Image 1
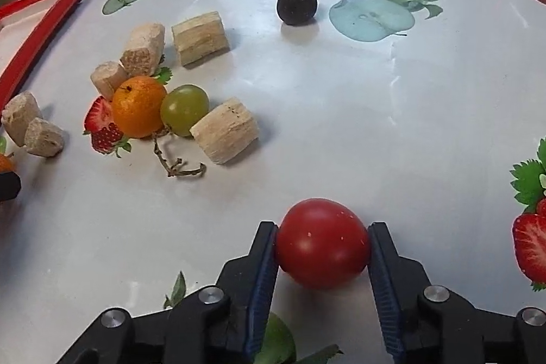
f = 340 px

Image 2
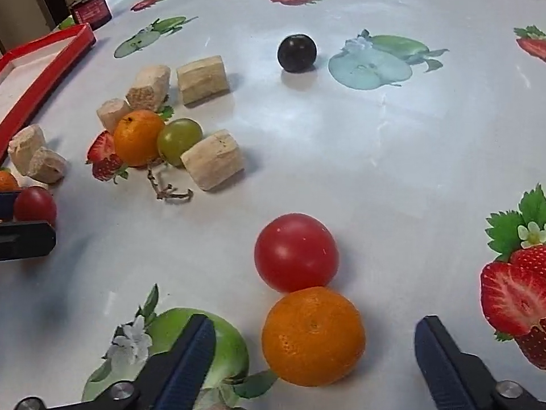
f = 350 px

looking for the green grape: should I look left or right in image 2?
Left
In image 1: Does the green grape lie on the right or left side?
Left
